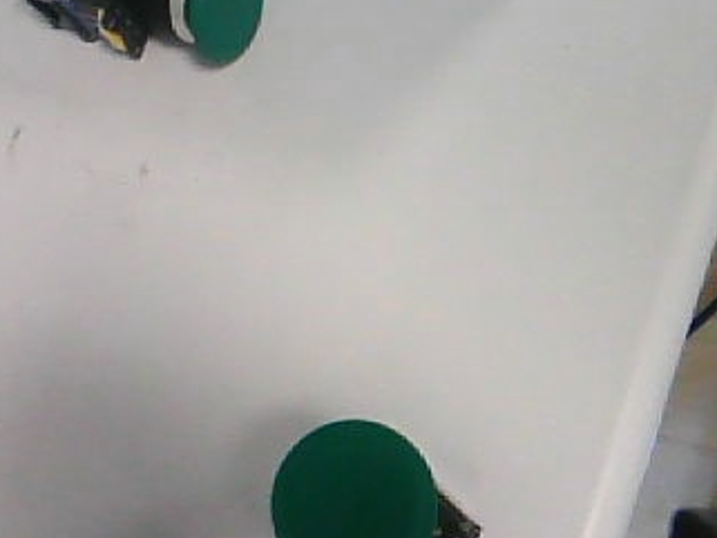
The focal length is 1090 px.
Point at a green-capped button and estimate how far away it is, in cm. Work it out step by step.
Position in the image: (358, 507)
Endpoints: (271, 506), (438, 506)
Apparent span = 438 - 271 = 167 px
True span: about 3.8 cm
Distance from the camera = focal length * true span / apparent span = 1090 * 3.8 / 167 = 24.8 cm
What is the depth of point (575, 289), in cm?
31.9
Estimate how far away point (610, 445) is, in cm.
30.6
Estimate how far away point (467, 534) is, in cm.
28.5
